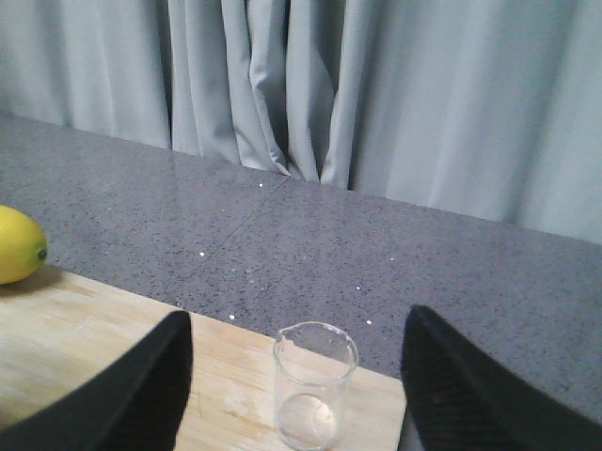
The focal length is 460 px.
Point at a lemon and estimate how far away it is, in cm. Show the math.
Pixel: (23, 251)
Edges: (23, 213), (23, 277)
Size in the image = 277 - 213 = 64 px
Physical size ≈ 5.1 cm
Distance = focal length × physical size / size in the image = 460 × 5.1 / 64 = 36.7 cm
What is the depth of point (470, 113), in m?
0.54
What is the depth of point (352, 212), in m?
0.58
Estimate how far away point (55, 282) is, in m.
0.39
